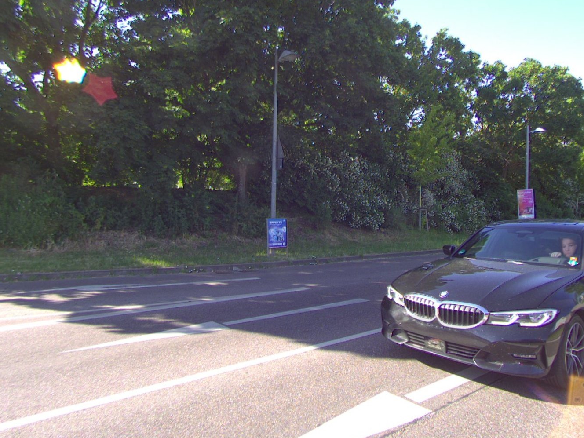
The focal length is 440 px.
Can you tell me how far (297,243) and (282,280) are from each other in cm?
639

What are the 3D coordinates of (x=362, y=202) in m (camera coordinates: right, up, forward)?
(3.24, 0.71, 20.15)

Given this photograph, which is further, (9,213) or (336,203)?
(336,203)

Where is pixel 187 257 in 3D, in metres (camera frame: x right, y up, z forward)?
(-2.93, -1.04, 12.13)

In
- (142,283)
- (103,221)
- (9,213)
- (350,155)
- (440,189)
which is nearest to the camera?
(142,283)

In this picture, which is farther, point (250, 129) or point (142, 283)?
point (250, 129)

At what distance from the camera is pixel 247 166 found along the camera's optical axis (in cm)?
1667

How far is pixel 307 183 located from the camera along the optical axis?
19707 mm

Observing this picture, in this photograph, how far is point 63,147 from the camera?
59.8ft

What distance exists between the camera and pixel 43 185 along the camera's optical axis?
43.8ft

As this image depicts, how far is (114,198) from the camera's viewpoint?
1454 cm

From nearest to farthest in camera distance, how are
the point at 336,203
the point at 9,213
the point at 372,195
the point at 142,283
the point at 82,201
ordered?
the point at 142,283 < the point at 9,213 < the point at 82,201 < the point at 336,203 < the point at 372,195

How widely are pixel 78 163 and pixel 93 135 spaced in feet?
24.5

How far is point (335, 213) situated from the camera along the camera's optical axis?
805 inches

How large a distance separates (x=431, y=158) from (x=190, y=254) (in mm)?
13695

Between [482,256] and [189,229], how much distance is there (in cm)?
1160

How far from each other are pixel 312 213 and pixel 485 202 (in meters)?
13.6

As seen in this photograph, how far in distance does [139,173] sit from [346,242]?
334 inches

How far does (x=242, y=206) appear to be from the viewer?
644 inches

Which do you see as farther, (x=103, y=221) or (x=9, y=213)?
(x=103, y=221)

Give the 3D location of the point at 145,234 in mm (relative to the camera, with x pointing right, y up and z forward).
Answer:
(-4751, -488, 14055)

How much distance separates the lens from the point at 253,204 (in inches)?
649

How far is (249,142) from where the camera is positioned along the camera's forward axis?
16.0m
